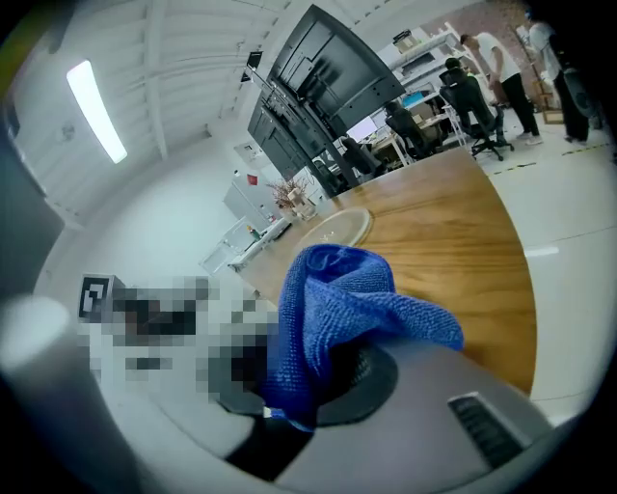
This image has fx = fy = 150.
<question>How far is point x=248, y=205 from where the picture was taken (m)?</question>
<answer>Around 1.84m.</answer>
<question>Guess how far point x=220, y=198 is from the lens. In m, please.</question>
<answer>Depth: 2.06m.</answer>
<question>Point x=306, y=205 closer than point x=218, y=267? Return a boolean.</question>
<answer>true</answer>
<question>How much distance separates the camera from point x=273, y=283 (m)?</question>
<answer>Estimated at 0.42m.</answer>
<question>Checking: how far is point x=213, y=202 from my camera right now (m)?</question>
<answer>Estimated at 2.00m.</answer>
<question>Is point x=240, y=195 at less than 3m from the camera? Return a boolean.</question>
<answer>true</answer>
